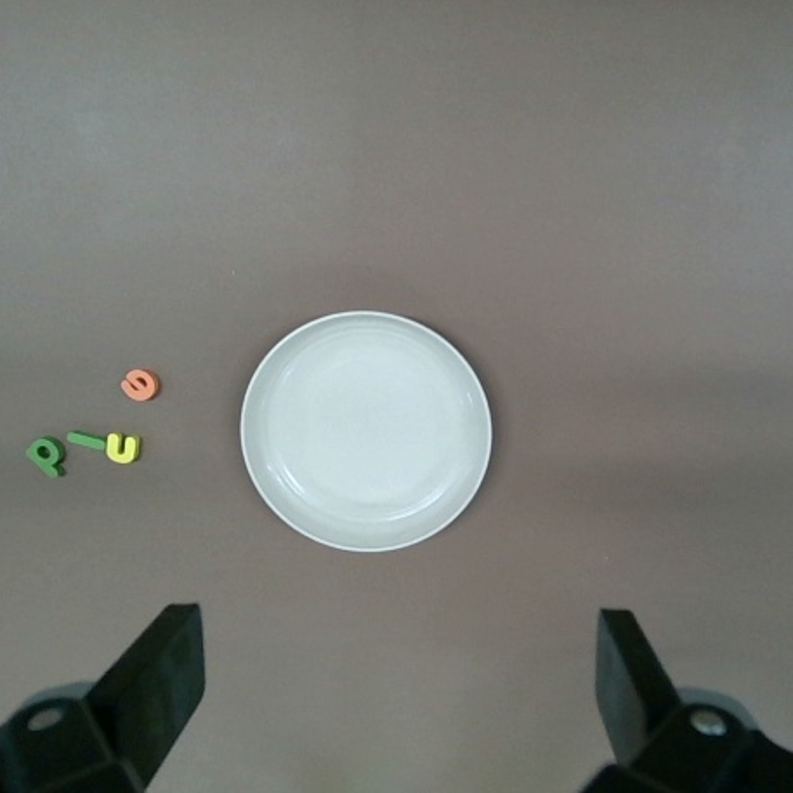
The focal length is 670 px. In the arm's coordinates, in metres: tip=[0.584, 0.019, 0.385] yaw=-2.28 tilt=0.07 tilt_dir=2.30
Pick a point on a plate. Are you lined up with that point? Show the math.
Plate: at (367, 420)
Where the gripper would land: (436, 366)
Offset right in the image ≈ -0.057 m
Offset up in the image ≈ -0.045 m
Image right, in the arm's axes = (cos(yaw), sin(yaw)) = (cos(-2.28), sin(-2.28)) = (-0.651, -0.759)
Image up, in the arm's axes = (-sin(yaw), cos(yaw)) = (0.759, -0.651)
Move = offset right × image right + offset up × image up = -0.057 × (-0.651, -0.759) + (-0.045) × (0.759, -0.651) = (0.003, 0.073) m
Goal = tip + move = (0.584, 0.019) + (0.003, 0.073) = (0.587, 0.092) m
Length of the move = √(0.003² + 0.073²) = 0.073 m
Lined up (within 0.02 m)? 0.073 ≥ 0.02, so no
